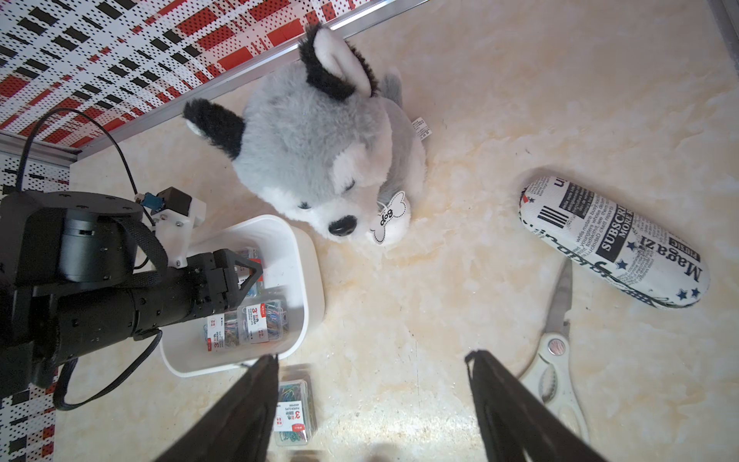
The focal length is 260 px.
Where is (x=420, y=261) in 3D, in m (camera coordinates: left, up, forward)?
(-0.061, -0.041, 0.327)

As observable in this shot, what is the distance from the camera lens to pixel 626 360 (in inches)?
9.96

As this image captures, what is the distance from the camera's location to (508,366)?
0.284m

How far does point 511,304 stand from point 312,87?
0.930 ft

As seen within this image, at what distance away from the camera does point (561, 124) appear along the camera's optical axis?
0.294m

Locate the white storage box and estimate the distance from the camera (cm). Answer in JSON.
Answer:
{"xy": [316, 287], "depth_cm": 33.9}

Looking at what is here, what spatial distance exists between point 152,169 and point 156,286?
0.371 meters

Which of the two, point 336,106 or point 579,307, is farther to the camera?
point 579,307

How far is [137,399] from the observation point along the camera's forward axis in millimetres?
455

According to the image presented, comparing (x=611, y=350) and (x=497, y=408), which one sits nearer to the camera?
(x=497, y=408)

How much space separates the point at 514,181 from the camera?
30.3 centimetres

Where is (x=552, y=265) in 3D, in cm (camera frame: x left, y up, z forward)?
(-19.6, -3.9, 28.2)

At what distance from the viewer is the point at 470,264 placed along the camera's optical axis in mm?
308

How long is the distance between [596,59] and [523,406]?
377 mm

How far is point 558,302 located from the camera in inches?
10.80

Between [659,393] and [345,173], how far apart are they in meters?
0.347

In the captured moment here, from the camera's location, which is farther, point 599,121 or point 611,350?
point 599,121

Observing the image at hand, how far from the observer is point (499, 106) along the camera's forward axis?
31.7 centimetres
